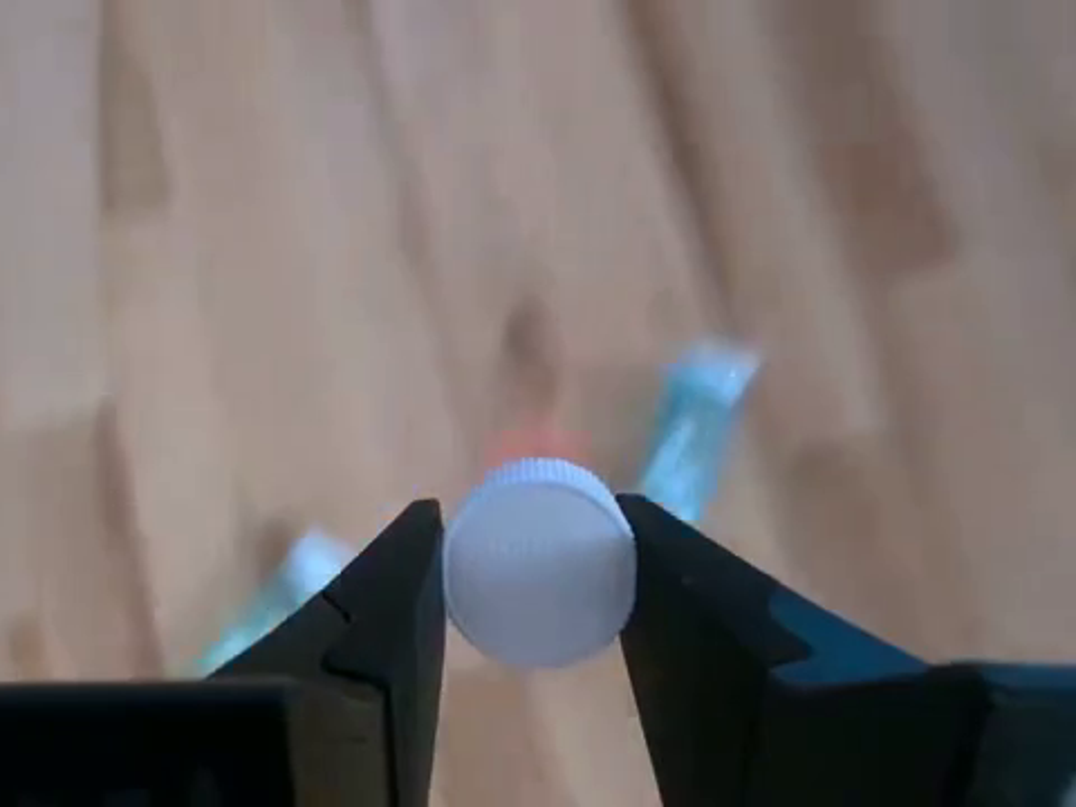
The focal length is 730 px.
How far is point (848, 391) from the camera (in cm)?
24.1
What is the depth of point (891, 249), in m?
0.245
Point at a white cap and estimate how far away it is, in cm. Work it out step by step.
Pixel: (541, 552)
Endpoints: (540, 460), (540, 666)
Apparent span = 666 - 460 = 206 px
Physical span ≈ 2.6 cm
Depth = focal length · physical span / apparent span = 730 · 2.6 / 206 = 9.2 cm
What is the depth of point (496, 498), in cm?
9.2
